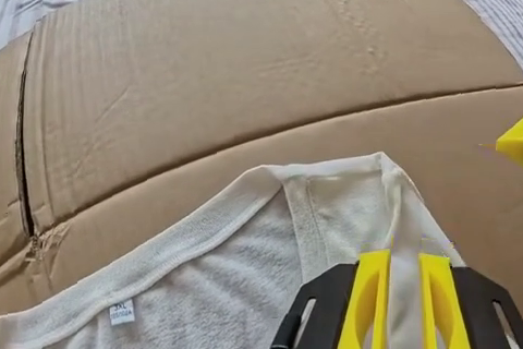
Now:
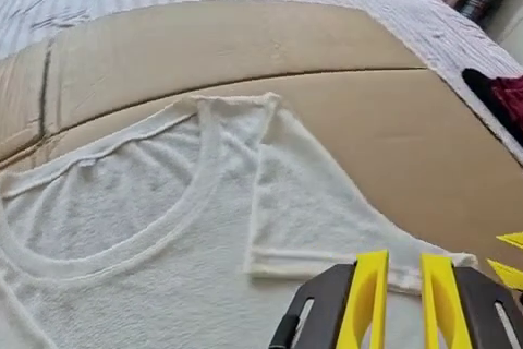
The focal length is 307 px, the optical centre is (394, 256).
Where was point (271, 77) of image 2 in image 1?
[371, 110]
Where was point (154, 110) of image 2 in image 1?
[207, 190]
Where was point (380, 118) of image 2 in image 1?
[501, 177]
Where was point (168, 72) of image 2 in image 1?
[217, 101]
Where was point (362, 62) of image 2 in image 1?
[471, 78]
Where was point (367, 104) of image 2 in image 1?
[486, 154]
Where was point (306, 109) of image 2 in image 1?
[423, 172]
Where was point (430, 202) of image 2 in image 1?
out of view
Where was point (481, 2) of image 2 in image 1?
out of view
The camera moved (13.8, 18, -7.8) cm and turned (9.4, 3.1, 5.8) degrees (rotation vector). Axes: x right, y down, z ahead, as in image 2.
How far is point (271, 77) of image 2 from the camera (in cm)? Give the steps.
Same point in image 1: (371, 110)
Lens distortion: too large to triangulate
Depth by eye: about 41.8 cm
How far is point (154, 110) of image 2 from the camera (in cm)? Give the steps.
Same point in image 1: (207, 190)
Lens distortion: too large to triangulate
Depth by eye: about 29.3 cm
